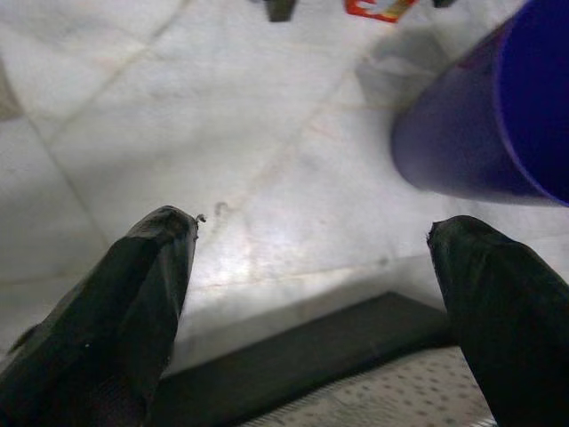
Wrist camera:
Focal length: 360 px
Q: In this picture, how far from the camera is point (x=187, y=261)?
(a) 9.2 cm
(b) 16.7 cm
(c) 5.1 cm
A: a
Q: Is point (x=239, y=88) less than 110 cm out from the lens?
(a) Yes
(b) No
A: a
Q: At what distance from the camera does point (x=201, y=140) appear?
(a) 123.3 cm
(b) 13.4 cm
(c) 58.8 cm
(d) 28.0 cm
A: c
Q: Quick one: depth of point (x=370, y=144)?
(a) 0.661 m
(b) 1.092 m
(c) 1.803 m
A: a
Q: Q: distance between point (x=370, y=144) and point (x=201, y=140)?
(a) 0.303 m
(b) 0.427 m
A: a
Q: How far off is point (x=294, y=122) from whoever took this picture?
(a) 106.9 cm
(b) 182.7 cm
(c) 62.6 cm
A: c
